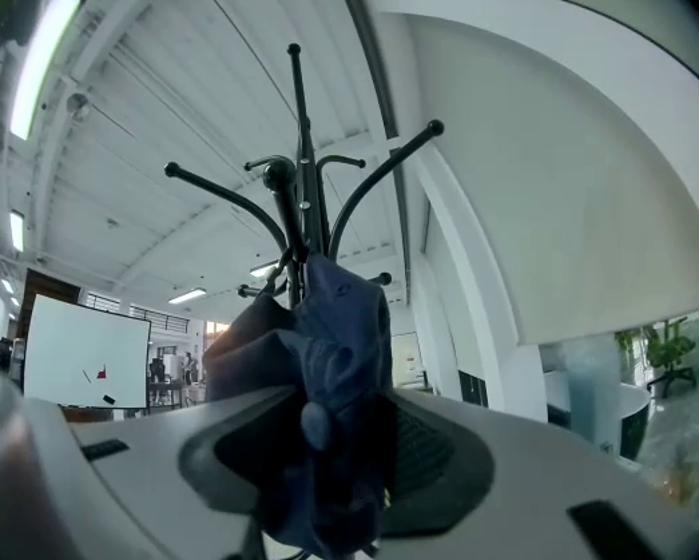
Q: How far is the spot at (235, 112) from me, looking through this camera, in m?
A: It's about 1.143 meters away.
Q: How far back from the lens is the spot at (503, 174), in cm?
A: 61.7 centimeters from the camera.
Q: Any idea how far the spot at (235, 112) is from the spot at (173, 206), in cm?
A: It's about 136.2 centimeters.
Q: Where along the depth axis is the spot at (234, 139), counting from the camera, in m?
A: About 1.337 meters from the camera.
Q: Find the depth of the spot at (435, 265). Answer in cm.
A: About 245.1 centimeters.
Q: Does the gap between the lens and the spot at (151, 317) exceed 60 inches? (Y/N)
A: Y
